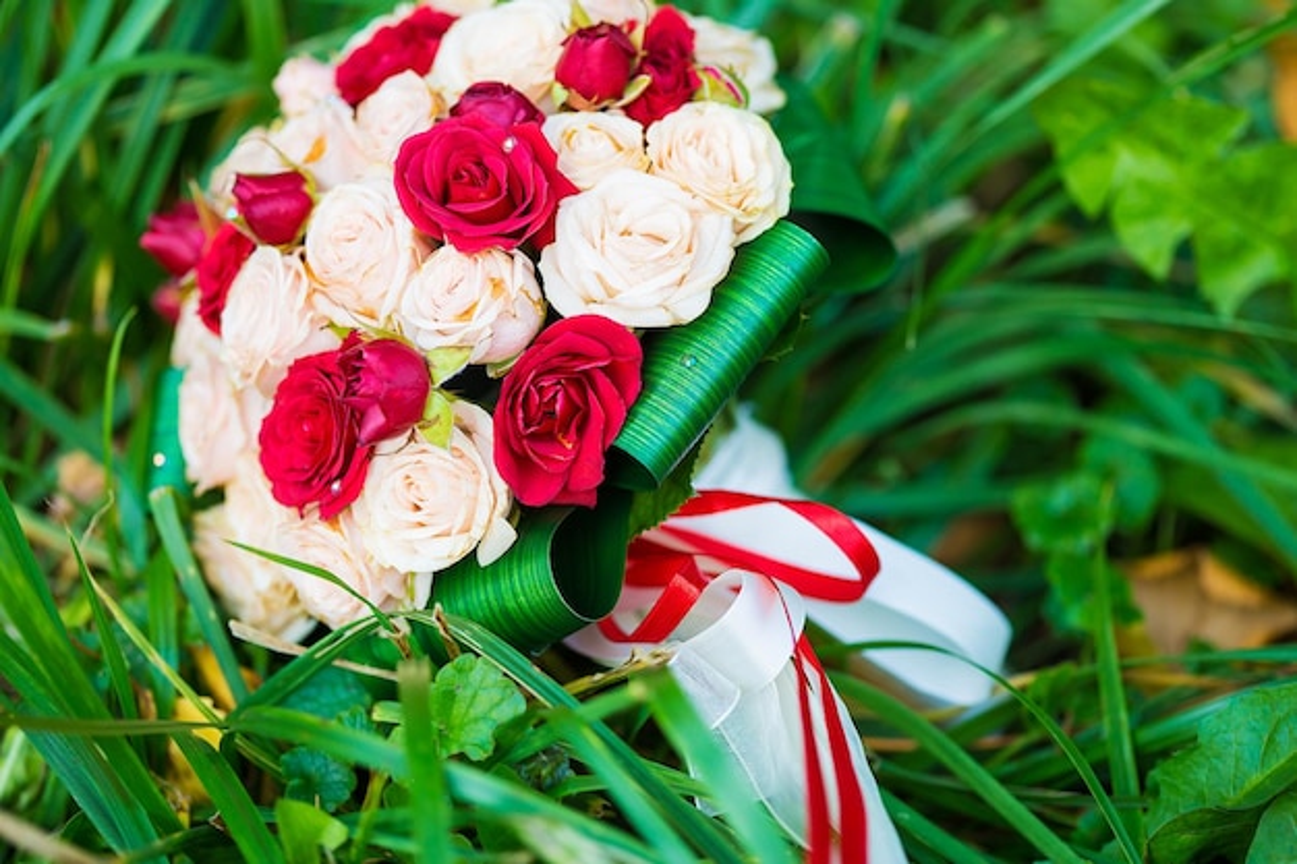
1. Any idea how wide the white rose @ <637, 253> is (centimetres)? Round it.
Best guess: 5 centimeters.
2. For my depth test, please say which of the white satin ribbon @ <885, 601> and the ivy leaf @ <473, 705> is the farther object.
The white satin ribbon lies farther out.
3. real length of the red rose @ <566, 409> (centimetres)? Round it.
Roughly 5 centimeters.
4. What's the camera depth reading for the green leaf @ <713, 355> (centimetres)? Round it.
It's 45 centimeters away.
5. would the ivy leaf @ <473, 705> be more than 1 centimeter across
yes
